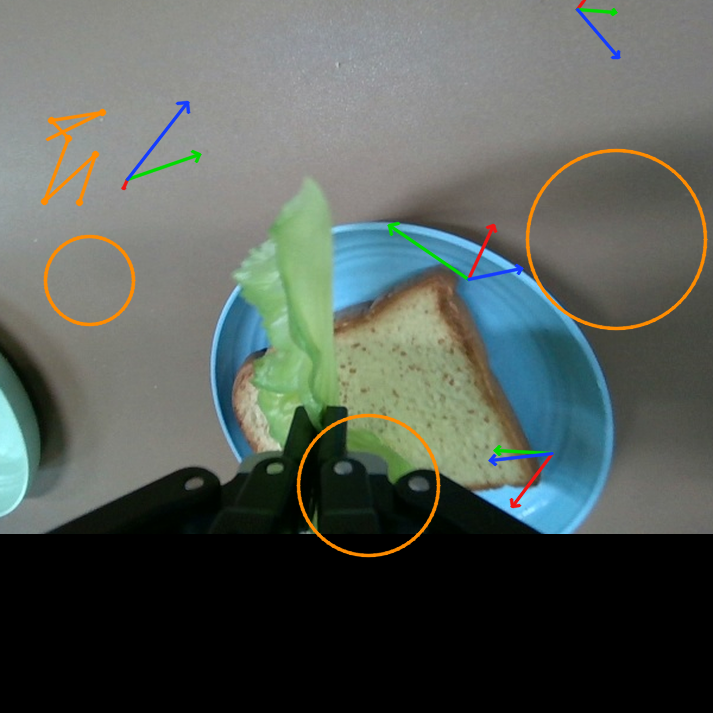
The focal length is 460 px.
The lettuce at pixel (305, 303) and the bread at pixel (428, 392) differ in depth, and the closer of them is the lettuce.
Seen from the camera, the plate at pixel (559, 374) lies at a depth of 21.1 cm.
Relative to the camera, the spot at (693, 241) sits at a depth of 18.6 cm.
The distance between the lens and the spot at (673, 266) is 19.1 cm.
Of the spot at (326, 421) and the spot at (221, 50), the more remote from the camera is the spot at (221, 50).
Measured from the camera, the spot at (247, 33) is 21.5 cm away.
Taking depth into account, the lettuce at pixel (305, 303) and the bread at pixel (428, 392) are 9.3 cm apart.
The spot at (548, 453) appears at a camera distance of 22.7 cm.
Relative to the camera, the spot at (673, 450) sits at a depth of 21.4 cm.
